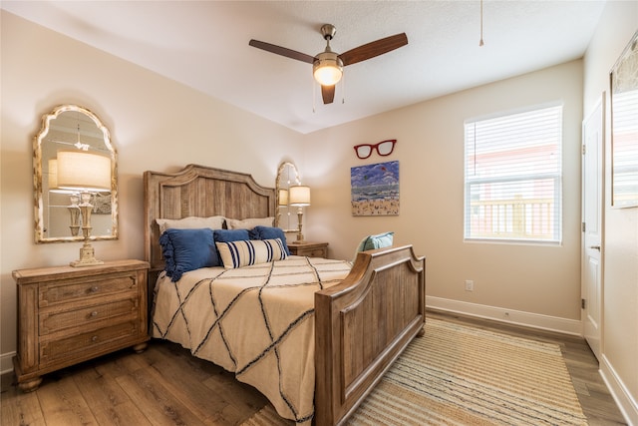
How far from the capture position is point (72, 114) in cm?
230

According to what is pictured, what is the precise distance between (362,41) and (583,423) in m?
2.95

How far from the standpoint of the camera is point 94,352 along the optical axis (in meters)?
2.03

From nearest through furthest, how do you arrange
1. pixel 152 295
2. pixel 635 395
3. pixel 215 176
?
pixel 635 395
pixel 152 295
pixel 215 176

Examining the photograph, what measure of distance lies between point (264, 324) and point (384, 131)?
3142 millimetres

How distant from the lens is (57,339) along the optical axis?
73.9 inches

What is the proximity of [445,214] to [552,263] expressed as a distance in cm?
111

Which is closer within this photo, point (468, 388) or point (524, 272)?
point (468, 388)

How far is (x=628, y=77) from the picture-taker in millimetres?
1537

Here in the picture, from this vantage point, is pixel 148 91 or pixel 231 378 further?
pixel 148 91

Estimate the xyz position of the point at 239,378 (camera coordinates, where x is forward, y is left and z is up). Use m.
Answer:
(1.67, 0.49, -1.01)

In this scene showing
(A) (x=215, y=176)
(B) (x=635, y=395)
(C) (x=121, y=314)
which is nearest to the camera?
(B) (x=635, y=395)

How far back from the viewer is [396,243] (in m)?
3.69

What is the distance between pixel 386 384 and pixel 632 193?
1.81m

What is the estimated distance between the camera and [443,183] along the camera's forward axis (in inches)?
131

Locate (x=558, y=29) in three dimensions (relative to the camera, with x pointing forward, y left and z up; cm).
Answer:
(219, -193, 147)

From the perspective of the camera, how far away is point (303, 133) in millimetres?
4699

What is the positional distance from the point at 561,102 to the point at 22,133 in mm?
4715

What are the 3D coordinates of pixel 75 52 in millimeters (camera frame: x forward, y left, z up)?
(2334, 2090, 1376)

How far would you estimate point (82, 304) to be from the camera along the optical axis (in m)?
1.99

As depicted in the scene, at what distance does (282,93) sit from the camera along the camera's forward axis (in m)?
3.27

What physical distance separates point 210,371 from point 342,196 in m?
2.91
